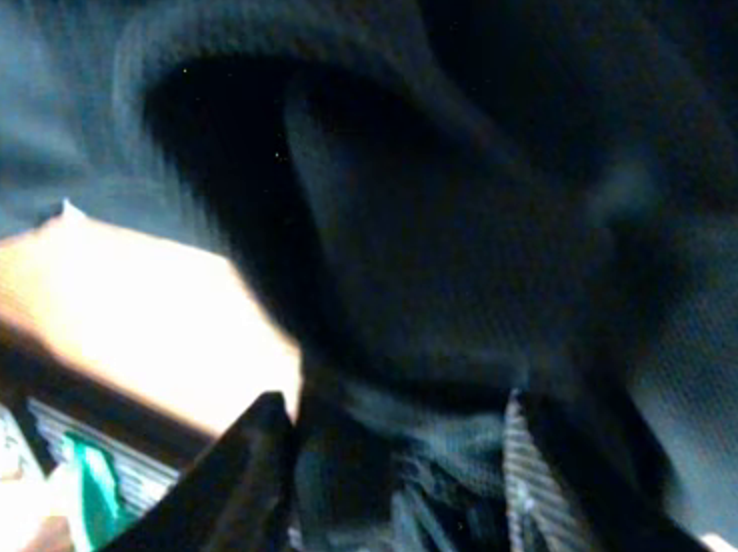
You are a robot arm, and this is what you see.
Measured from the fingertips in the gripper frame, the black cloth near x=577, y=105 lies 2.9 cm to the right, 4.2 cm up and 3.0 cm forward.
